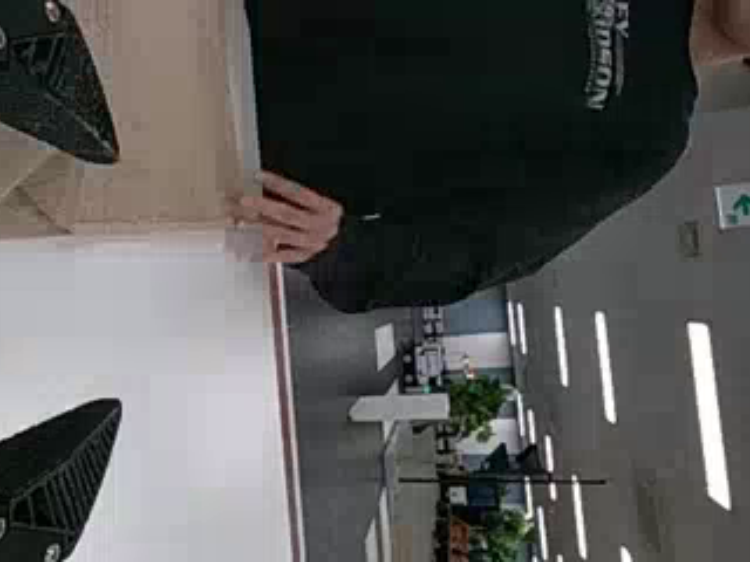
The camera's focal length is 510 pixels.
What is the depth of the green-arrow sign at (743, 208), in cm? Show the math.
True size ≈ 21.9 cm
Edges: (741, 184), (745, 226)
Size in pixels = √((745 - 741)² + (226 - 184)²) = 42 px
Distance from the camera = focal length · true size / size in pixels = 510 · 21.9 / 42 = 265.9 cm
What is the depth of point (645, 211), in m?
4.354
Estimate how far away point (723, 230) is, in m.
3.168
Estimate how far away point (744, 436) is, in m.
3.144
